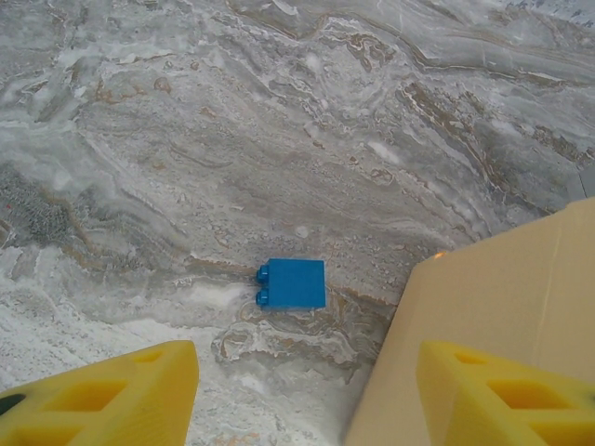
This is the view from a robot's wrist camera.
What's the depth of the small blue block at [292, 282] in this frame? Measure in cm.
Roughly 24.3 centimetres from the viewpoint.
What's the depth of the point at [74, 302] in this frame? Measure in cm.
Roughly 23.4 centimetres from the viewpoint.
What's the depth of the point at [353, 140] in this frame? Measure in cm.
Roughly 33.3 centimetres from the viewpoint.
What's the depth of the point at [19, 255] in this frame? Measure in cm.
Roughly 23.5 centimetres from the viewpoint.
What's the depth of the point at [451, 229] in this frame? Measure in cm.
Roughly 32.9 centimetres from the viewpoint.
